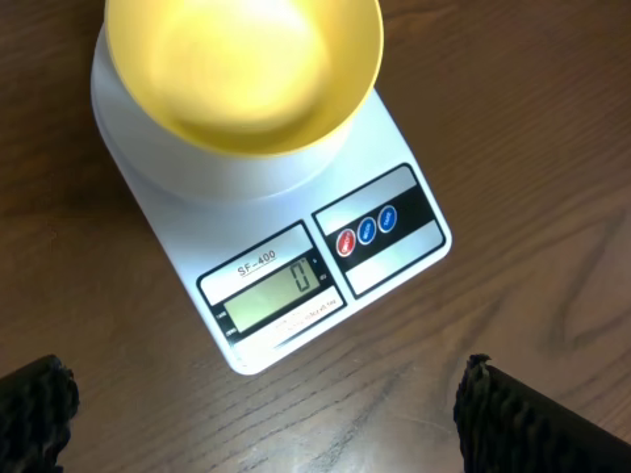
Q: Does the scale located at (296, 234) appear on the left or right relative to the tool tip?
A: Right.
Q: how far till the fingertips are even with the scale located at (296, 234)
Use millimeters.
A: About 142 millimeters.
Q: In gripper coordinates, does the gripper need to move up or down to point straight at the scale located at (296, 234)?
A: Down.
